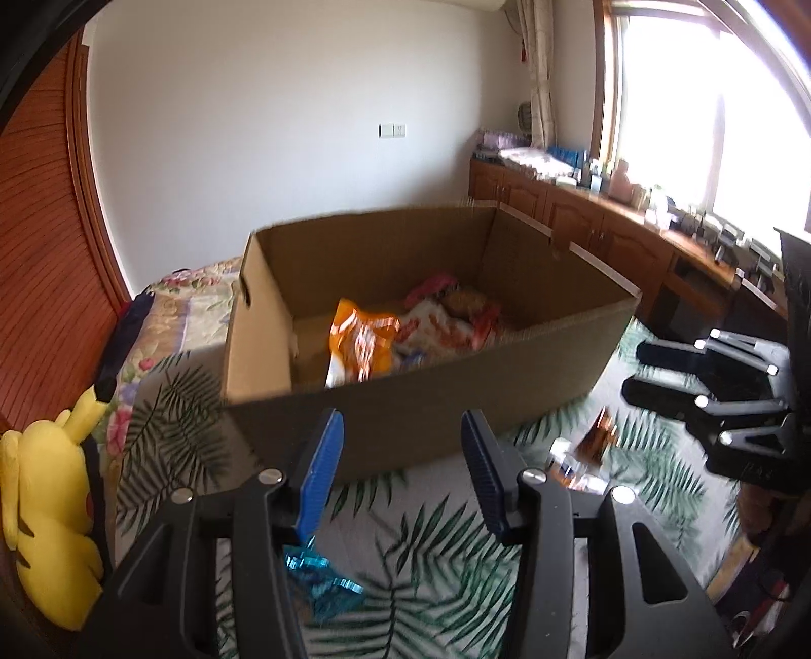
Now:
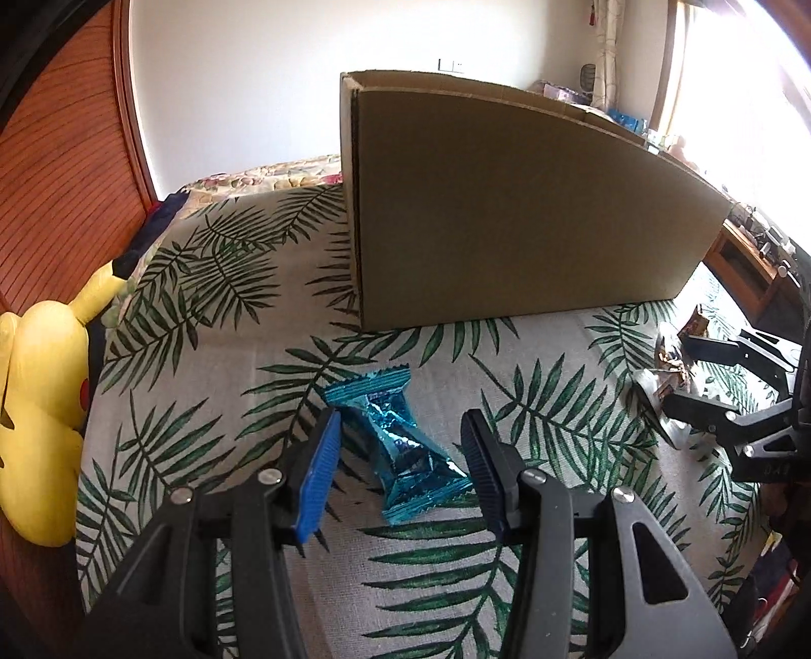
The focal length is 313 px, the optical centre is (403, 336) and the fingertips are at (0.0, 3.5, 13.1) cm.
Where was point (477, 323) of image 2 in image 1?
[375, 481]
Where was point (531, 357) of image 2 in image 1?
[418, 503]
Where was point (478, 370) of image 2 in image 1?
[372, 520]
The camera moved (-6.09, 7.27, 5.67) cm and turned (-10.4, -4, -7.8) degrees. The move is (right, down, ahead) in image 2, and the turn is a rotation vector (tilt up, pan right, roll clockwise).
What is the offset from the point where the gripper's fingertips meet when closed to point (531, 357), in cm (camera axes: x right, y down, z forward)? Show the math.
Match in image 1: (418, 503)
Lens distortion: too large to triangulate
Depth by eye ≈ 16.5 cm
Right of the camera ≈ 7.2 cm
Down from the camera ≈ 1.2 cm
From the fingertips = (right, down, depth) - fingertips = (7.2, 1.2, 16.5) - (0.0, 3.5, 13.1) = (7.2, -2.3, 3.4) cm
Would closing now pinch that exact spot? no
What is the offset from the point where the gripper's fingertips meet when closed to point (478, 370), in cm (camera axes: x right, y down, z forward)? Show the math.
Match in image 1: (372, 520)
Lens distortion: too large to triangulate
Depth by eye ≈ 15.7 cm
Right of the camera = (x - centre x) × depth / focal length = (478 - 403) × 15.7 / 313 = 3.8 cm
Down from the camera = (y - centre y) × depth / focal length = (370 - 336) × 15.7 / 313 = 1.7 cm
From the fingertips = (right, down, depth) - fingertips = (3.8, 1.7, 15.7) - (0.0, 3.5, 13.1) = (3.8, -1.8, 2.6) cm
Would closing now pinch that exact spot? no
